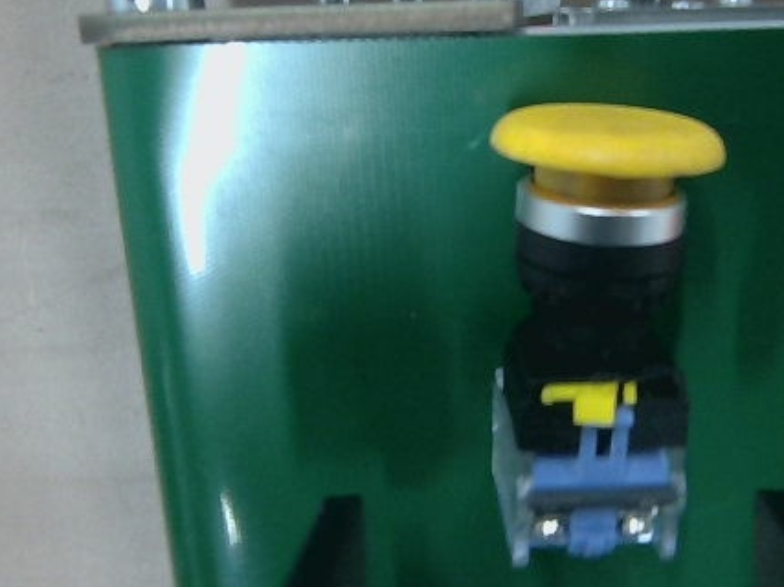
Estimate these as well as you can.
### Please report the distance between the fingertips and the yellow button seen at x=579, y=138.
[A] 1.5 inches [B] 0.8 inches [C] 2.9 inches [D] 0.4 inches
C

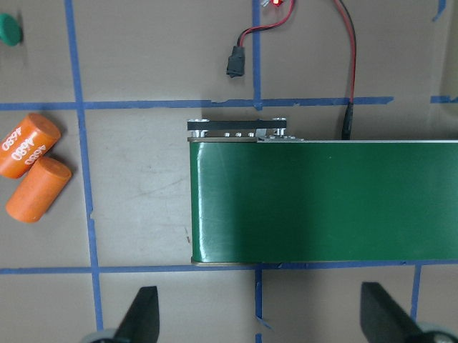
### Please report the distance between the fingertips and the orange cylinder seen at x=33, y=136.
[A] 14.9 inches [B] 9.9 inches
A

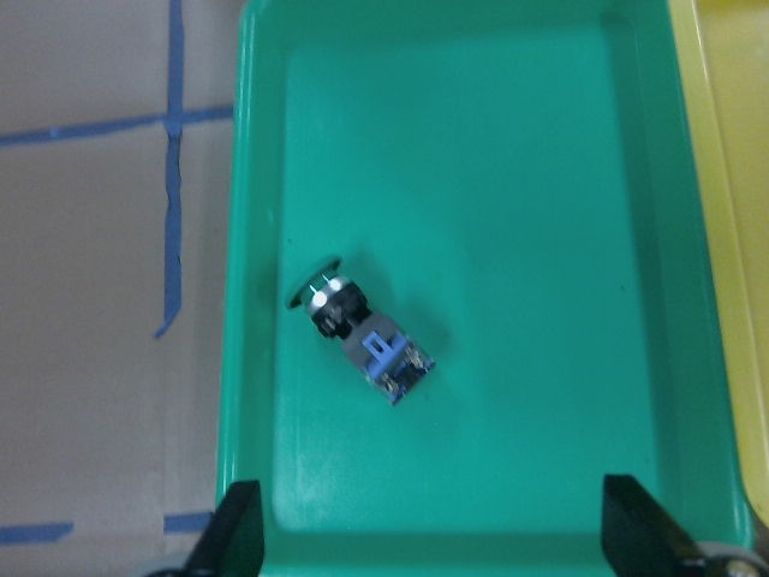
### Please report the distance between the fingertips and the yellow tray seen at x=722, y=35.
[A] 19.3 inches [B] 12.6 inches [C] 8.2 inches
B

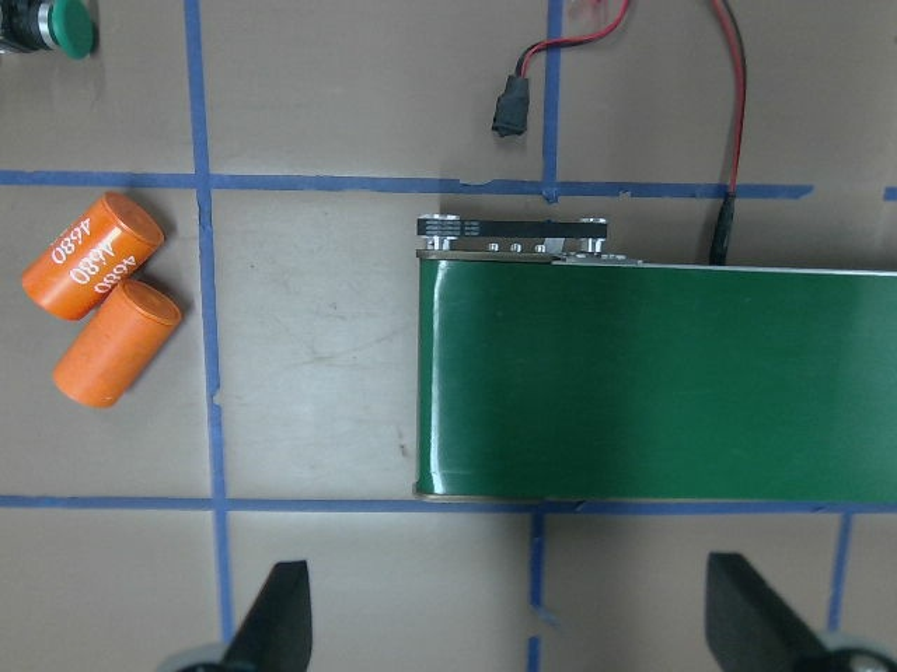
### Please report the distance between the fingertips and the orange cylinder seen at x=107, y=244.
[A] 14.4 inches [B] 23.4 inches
A

